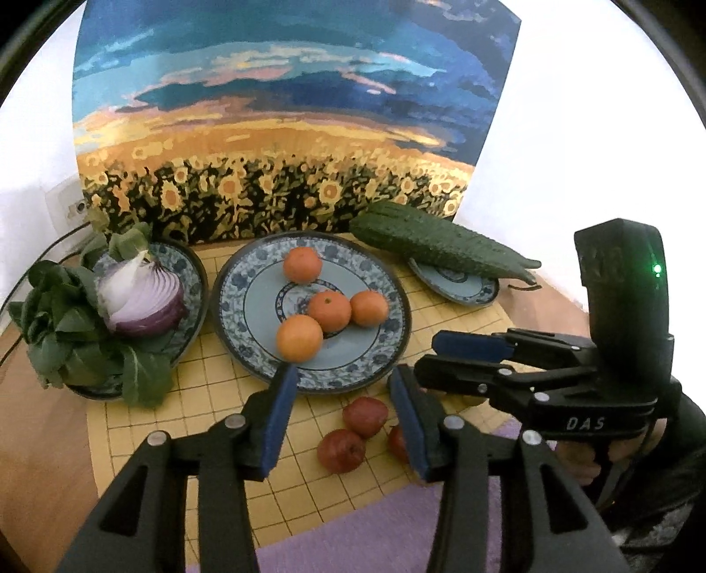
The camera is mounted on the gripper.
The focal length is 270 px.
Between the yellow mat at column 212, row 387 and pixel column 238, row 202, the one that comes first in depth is the yellow mat at column 212, row 387.
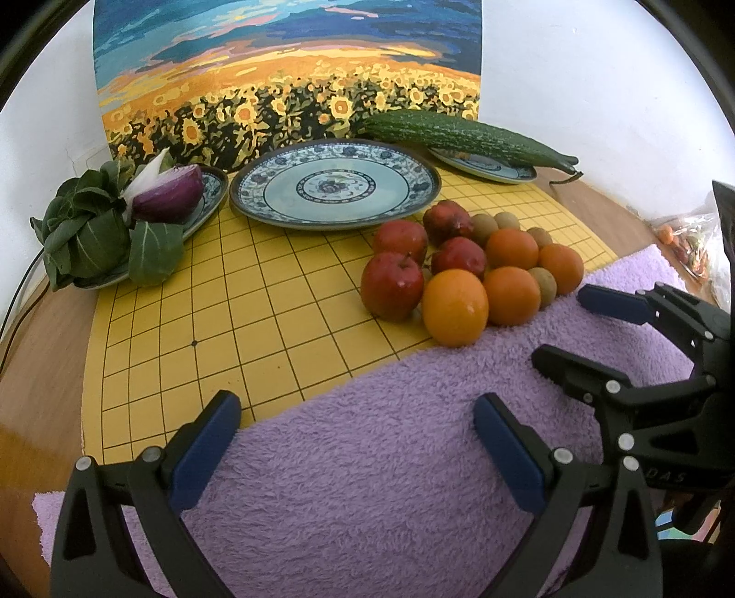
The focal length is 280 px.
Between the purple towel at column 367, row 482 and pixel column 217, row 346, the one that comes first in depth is the purple towel at column 367, row 482.
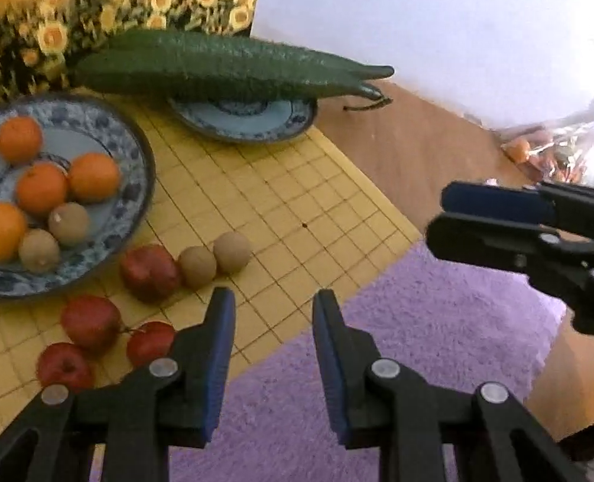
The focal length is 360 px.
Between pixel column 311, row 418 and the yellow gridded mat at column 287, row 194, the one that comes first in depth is pixel column 311, row 418.
